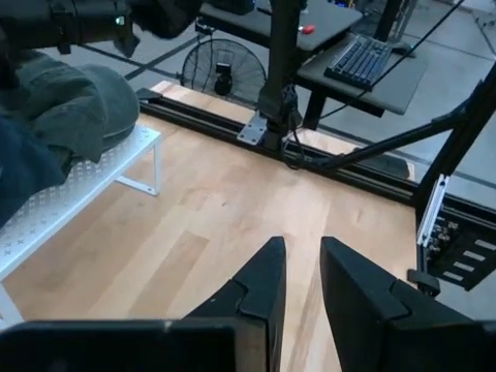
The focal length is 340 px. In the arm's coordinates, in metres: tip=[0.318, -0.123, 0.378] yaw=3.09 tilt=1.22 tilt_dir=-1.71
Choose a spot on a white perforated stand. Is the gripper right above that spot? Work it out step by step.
White perforated stand: pixel (57, 203)
Going straight down, the gripper lands: below the image
Gap right in the image ≈ -0.220 m
Gap up in the image ≈ 0.229 m
Image right, in the arm's axes = (cos(yaw), sin(yaw)) = (cos(3.09), sin(3.09)) = (-0.999, 0.052)
Image up, in the arm's axes = (-sin(yaw), cos(yaw)) = (-0.052, -0.999)
Move = gap right × image right + gap up × image up = -0.220 × (-0.999, 0.052) + 0.229 × (-0.052, -0.999) = (0.208, -0.240) m
New position = tip + move = (0.318, -0.123) + (0.208, -0.240) = (0.526, -0.363) m
Distance to move = √(0.208² + (-0.240)²) = 0.318 m
Lined up (within 0.02 m)? 0.318 ≥ 0.02, so no
